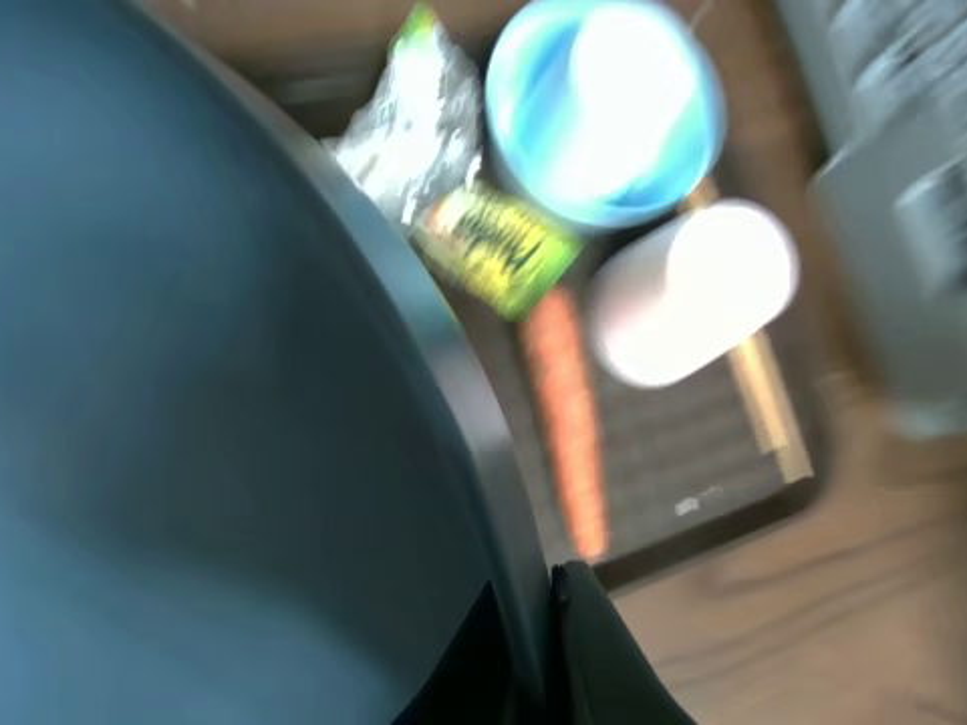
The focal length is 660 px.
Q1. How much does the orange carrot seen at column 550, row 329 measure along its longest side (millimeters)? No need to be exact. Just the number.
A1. 126

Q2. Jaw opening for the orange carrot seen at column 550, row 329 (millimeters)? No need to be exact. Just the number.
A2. 24

